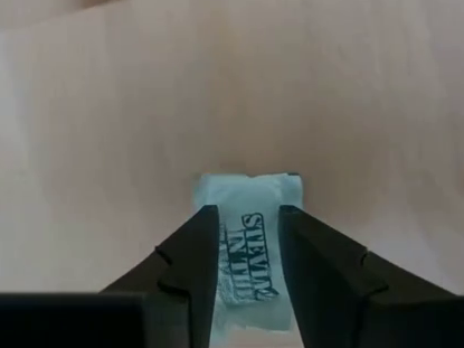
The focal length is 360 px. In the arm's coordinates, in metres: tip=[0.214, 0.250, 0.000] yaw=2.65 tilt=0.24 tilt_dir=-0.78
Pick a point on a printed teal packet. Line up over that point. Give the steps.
Printed teal packet: at (246, 206)
Going straight down, the gripper lands at: (247, 215)
Error right in the image ≈ -0.001 m
Error up in the image ≈ 0.003 m
Image right, in the arm's axes = (cos(yaw), sin(yaw)) = (cos(2.65), sin(2.65)) = (-0.882, 0.472)
Image up, in the arm's axes = (-sin(yaw), cos(yaw)) = (-0.472, -0.882)
Move = error right × image right + error up × image up = -0.001 × (-0.882, 0.472) + 0.003 × (-0.472, -0.882) = (-0.001, -0.003) m
Goal = tip + move = (0.214, 0.250) + (-0.001, -0.003) = (0.213, 0.247) m
Length of the move = √((-0.001)² + (-0.003)²) = 0.003 m
Lined up to begin with (within 0.02 m)? 0.003 < 0.02, so yes
